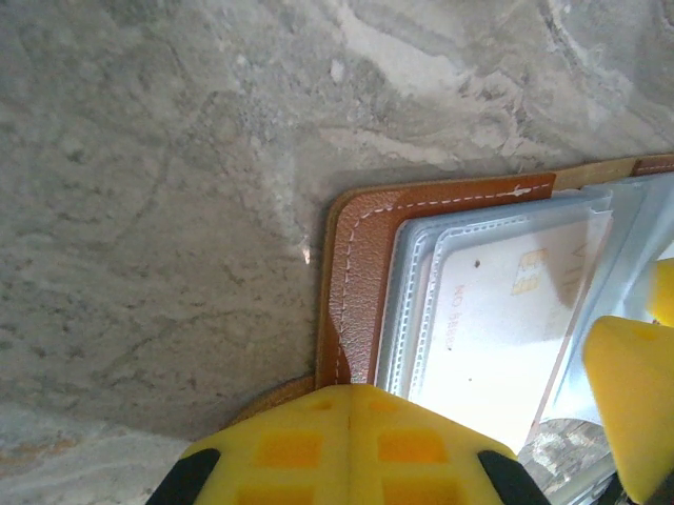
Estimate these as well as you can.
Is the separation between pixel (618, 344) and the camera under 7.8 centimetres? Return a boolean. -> false
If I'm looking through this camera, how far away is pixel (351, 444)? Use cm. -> 6.5 centimetres
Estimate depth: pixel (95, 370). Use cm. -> 6.4 centimetres
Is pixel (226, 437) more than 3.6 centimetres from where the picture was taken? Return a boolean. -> true
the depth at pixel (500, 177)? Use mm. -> 89 millimetres
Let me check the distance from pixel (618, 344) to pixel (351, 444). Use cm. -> 7.5 centimetres
